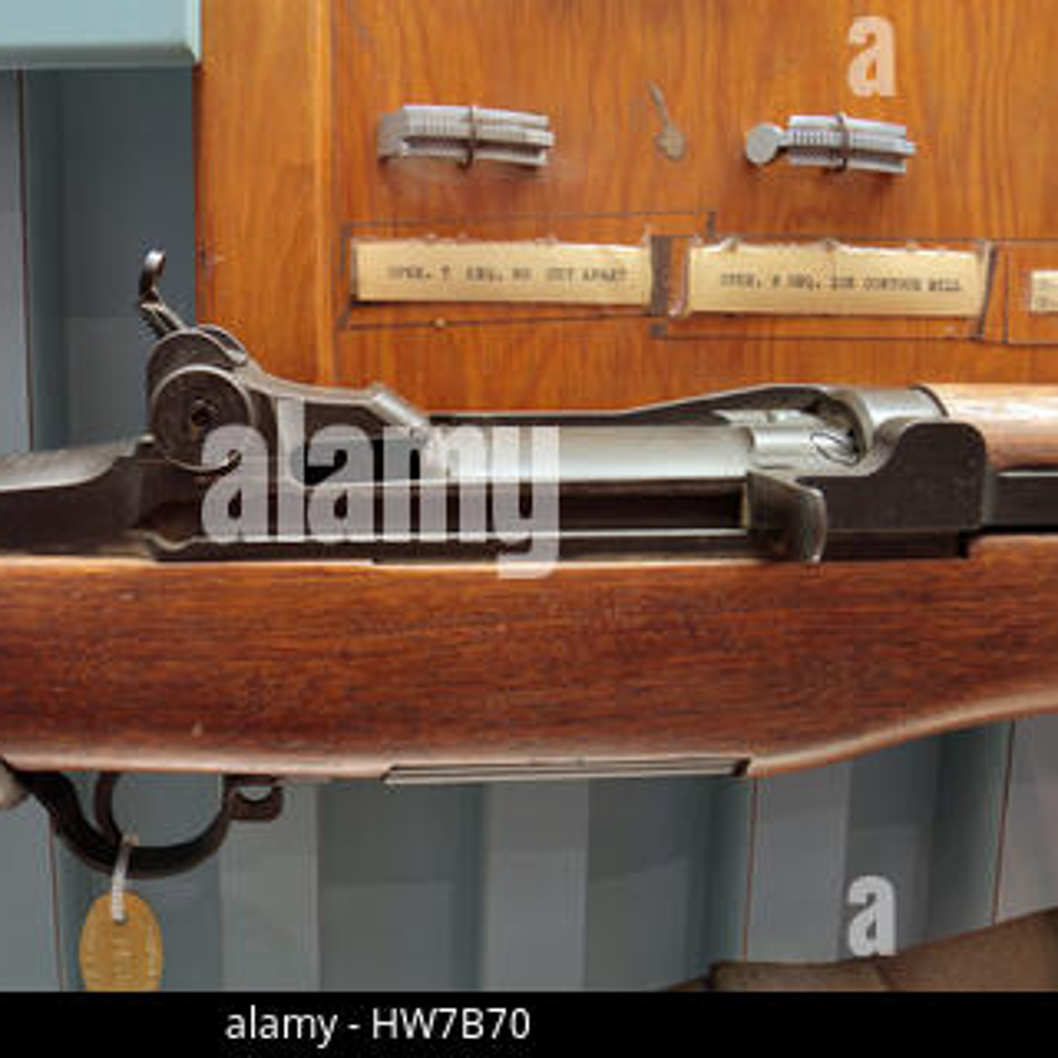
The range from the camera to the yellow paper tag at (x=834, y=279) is 11.9 inches.
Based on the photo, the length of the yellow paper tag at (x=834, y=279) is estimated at 3.1 inches.
